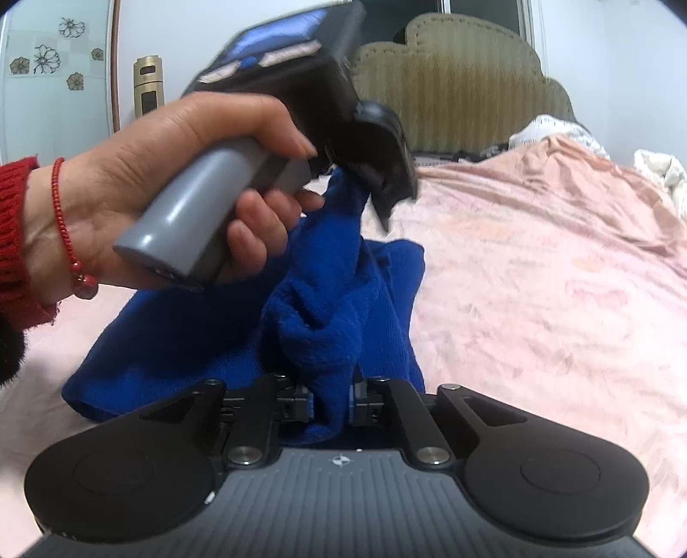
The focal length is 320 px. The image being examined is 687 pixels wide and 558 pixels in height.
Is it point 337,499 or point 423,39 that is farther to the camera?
point 423,39

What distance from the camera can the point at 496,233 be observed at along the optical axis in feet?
1.205

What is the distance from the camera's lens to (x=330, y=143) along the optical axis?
172 millimetres

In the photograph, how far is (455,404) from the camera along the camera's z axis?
3.03 inches

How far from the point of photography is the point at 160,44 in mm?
1034

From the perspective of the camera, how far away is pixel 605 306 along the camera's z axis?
21.9 cm

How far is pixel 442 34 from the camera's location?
1126 millimetres

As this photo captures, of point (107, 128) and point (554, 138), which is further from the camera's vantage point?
point (107, 128)

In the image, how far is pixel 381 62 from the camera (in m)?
1.196

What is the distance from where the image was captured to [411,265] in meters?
0.271

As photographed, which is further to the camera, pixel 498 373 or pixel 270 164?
pixel 498 373

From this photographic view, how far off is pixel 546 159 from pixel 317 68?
0.714 m

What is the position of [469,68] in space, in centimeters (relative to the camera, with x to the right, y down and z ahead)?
(63.7, -107.3, 121.6)

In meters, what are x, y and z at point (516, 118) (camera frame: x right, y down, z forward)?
(0.945, -0.901, 1.356)

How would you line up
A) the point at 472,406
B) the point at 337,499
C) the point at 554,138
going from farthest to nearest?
the point at 554,138 → the point at 472,406 → the point at 337,499

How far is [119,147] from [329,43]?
4.00 inches

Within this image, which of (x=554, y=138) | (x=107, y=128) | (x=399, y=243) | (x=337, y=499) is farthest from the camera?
(x=107, y=128)

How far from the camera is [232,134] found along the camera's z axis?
0.372 ft

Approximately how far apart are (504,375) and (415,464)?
0.142 metres

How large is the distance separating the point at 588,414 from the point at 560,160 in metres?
0.663

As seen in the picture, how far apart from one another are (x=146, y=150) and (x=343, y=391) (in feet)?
0.366

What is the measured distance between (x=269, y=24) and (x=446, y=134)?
58.55 inches

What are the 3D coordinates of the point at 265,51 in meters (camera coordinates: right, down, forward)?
(-0.039, -0.122, 0.130)
